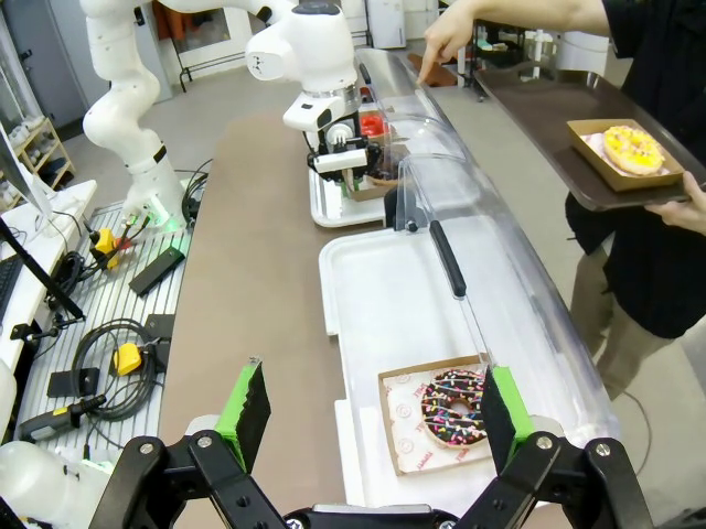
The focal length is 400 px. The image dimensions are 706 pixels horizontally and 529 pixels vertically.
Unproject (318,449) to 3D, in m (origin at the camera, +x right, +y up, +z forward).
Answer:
(-0.044, -0.216, 0.456)

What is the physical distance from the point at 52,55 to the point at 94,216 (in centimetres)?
386.7

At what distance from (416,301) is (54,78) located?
4.937 meters

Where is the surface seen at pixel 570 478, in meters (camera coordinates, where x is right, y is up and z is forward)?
(0.056, -0.054, 0.083)

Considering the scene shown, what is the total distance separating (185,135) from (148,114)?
0.989m

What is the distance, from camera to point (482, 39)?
2667 mm

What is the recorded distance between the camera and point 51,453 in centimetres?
42.2

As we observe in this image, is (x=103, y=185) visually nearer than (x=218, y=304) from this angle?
No

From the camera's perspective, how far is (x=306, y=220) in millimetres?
729

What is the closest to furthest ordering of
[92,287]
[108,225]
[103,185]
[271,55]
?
[271,55] → [92,287] → [108,225] → [103,185]

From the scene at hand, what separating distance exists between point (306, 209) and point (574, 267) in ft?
4.889

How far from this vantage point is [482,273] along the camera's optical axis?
23.52 inches

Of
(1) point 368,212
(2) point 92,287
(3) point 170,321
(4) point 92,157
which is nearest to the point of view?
(1) point 368,212

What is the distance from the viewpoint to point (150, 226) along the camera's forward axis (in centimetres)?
98.5

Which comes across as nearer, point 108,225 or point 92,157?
point 108,225

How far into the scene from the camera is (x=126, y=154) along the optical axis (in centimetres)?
83.9

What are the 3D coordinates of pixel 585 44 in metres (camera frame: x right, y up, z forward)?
(1.773, 1.750, 2.338)

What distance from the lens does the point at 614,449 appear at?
0.269 ft

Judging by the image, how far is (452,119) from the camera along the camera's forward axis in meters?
2.648

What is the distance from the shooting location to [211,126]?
116.15 inches

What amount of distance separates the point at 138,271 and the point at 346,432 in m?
0.734

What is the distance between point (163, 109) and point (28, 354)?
3399 millimetres

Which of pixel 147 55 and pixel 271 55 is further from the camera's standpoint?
pixel 147 55
